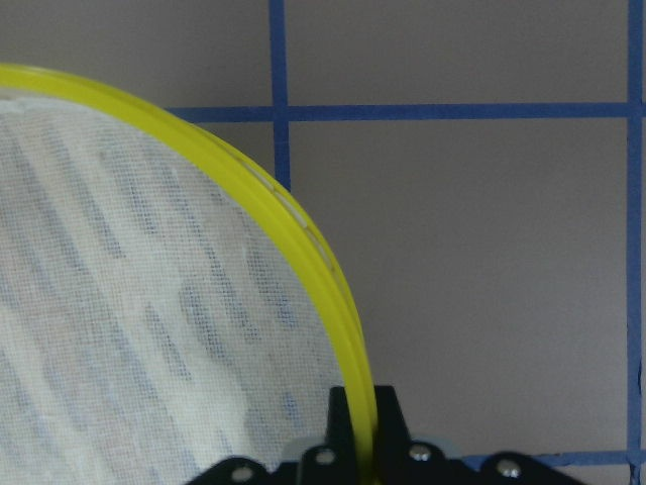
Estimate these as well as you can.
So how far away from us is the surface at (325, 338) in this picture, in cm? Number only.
15.7

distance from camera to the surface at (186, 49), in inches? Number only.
11.9

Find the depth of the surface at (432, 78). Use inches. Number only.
12.0

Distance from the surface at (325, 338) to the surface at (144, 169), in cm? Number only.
8.4

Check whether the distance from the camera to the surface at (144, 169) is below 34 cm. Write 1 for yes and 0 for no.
1

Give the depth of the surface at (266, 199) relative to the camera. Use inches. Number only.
4.7

